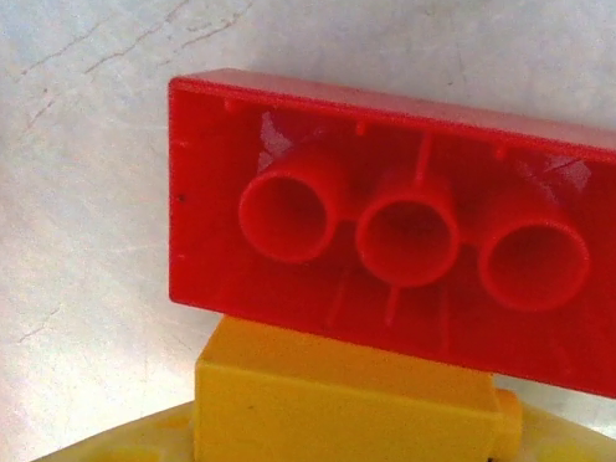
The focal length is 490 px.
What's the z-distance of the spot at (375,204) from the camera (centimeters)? 5.6 cm
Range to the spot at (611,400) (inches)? 3.4 in
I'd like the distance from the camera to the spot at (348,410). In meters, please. 0.062 m
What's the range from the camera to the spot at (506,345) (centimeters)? 6.0 cm
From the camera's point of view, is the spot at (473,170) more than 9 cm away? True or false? false
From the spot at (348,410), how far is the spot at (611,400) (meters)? 0.058 m
